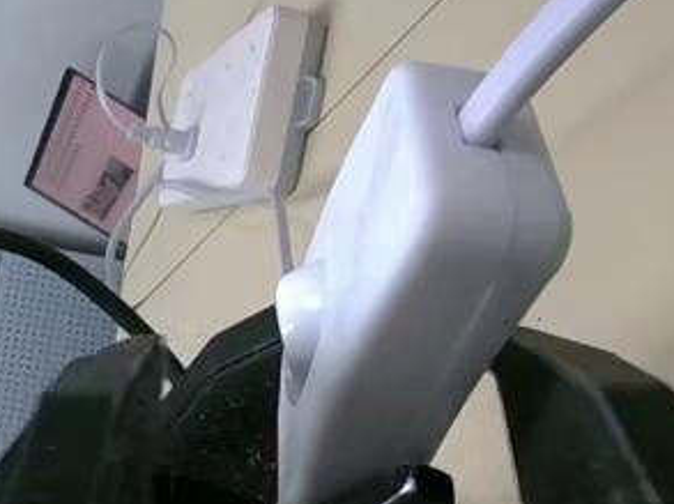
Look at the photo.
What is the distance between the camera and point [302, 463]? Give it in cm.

9.5 cm.

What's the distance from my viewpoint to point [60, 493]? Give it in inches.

Approximately 2.6 in.

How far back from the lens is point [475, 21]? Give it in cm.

29.7 cm from the camera.

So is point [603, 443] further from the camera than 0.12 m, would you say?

No

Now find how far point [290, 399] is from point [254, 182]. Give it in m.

Close to 0.322 m.

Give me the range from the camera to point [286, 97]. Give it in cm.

I'd estimate 42.1 cm.

